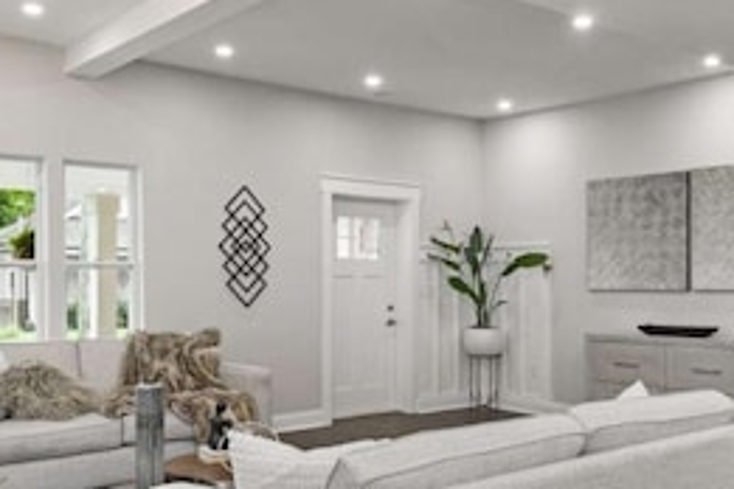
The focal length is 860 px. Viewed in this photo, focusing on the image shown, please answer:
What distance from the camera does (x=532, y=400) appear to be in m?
8.07

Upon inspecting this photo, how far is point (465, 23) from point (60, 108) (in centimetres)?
283

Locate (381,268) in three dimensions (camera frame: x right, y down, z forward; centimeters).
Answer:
(14, 23, 801)

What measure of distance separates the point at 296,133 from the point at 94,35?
6.61 ft

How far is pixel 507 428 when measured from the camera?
8.28 feet

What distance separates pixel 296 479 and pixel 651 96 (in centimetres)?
583

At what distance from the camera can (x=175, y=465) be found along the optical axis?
4097 mm

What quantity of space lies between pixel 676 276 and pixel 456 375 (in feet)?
8.20

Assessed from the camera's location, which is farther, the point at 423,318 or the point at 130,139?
the point at 423,318

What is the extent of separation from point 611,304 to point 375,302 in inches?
83.5

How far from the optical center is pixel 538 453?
246 cm

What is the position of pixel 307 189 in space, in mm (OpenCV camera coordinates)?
(-488, -459, 7290)

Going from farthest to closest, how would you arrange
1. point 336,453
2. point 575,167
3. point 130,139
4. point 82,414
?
1. point 575,167
2. point 130,139
3. point 82,414
4. point 336,453

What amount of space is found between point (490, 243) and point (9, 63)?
4608mm

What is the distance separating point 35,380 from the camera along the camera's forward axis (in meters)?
5.30

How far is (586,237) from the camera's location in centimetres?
759

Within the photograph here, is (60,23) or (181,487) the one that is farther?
(60,23)

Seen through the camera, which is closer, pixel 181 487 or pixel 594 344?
pixel 181 487

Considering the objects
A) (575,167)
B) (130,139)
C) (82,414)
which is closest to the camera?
(82,414)

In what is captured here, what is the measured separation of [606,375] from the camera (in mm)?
6829

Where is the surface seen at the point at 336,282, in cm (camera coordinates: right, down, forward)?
(-26, 34, 764)

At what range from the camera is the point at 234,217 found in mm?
6830

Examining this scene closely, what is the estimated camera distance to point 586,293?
7613 mm
